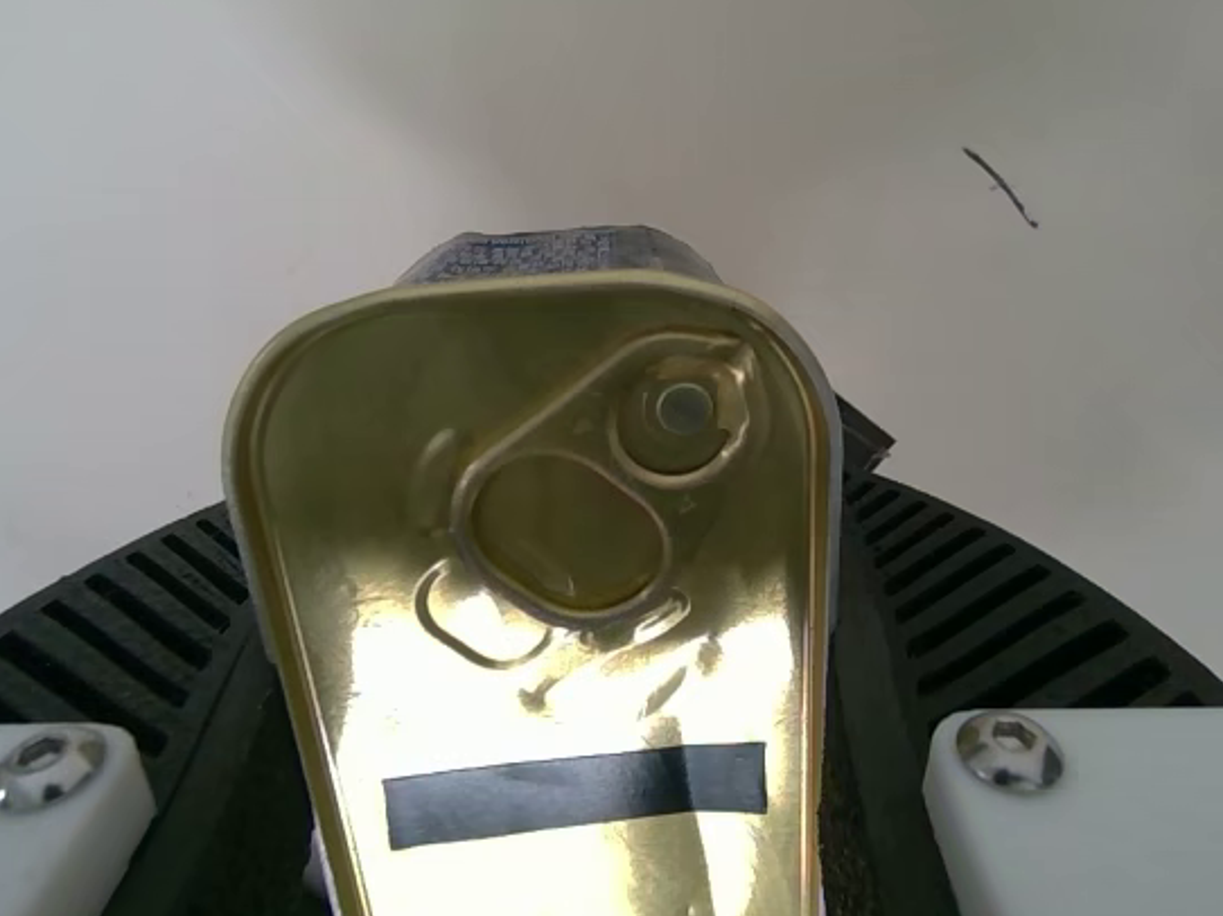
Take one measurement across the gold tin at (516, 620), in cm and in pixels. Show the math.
True size: about 5.2 cm
Edge pixels: (262, 620), (826, 620)
Size in pixels = 826 - 262 = 564 px
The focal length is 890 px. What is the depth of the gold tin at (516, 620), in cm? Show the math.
Distance from the camera = focal length * true size / size in pixels = 890 * 5.2 / 564 = 8.2 cm
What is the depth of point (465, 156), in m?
0.190
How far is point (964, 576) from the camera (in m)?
0.089
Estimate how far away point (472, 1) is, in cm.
18.0
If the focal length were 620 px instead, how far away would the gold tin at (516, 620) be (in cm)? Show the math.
Distance from the camera = focal length * true size / size in pixels = 620 * 5.2 / 564 = 5.7 cm
